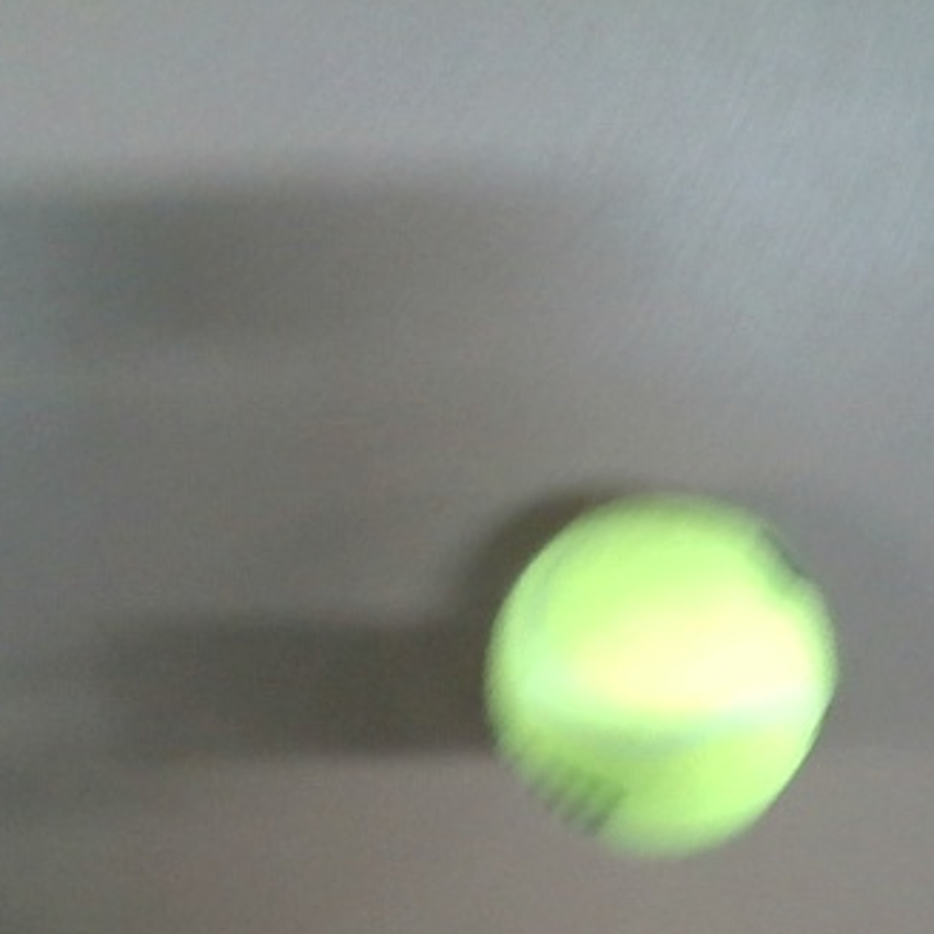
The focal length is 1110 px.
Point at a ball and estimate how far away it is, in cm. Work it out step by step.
Pixel: (662, 667)
Opposite edges: (540, 793), (782, 551)
Size in pixels = √((782 − 540)² + (793 − 551)²) = 342 px
Actual size ≈ 6.6 cm
Distance = focal length × actual size / size in pixels = 1110 × 6.6 / 342 = 21.4 cm
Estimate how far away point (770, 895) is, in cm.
27.0
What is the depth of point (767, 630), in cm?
20.2
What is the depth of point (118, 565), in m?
0.245
